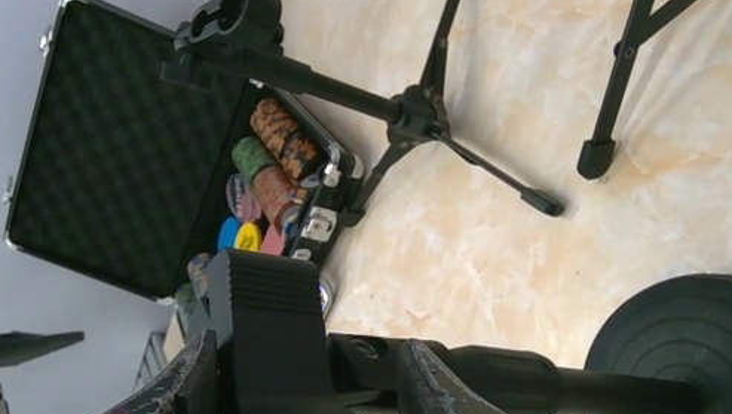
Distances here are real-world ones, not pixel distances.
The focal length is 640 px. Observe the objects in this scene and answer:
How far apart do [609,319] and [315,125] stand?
1.050 feet

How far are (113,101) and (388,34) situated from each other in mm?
313

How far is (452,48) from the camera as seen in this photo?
47.4 centimetres

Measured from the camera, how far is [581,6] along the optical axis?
383 mm

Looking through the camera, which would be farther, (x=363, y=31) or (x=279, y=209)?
(x=363, y=31)

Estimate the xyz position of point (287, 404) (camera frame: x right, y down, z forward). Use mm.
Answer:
(-17, 43, 136)

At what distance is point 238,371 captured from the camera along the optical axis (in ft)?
0.446

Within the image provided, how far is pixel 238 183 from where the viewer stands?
2.177ft

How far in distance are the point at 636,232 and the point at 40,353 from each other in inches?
14.39

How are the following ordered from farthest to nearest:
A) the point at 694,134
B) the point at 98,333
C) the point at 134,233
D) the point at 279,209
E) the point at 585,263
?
the point at 98,333 > the point at 134,233 > the point at 279,209 > the point at 585,263 > the point at 694,134

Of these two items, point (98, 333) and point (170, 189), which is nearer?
point (170, 189)

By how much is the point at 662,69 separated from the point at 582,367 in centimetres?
15.2

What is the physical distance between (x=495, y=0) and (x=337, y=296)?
25.1 centimetres

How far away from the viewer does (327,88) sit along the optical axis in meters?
0.396

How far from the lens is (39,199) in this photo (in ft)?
2.296

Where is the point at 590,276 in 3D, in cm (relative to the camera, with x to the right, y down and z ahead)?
(11.5, 3.6, 33.5)

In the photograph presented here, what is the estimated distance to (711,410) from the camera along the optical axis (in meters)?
0.254

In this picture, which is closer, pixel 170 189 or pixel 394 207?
pixel 394 207

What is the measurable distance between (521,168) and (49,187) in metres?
0.539

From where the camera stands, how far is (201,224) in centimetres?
72.8

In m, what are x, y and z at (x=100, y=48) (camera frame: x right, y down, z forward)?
(-0.271, -0.161, 0.654)

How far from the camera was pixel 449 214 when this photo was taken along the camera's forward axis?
0.438 metres

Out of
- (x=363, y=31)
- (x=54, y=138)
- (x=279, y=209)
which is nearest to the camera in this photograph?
(x=279, y=209)
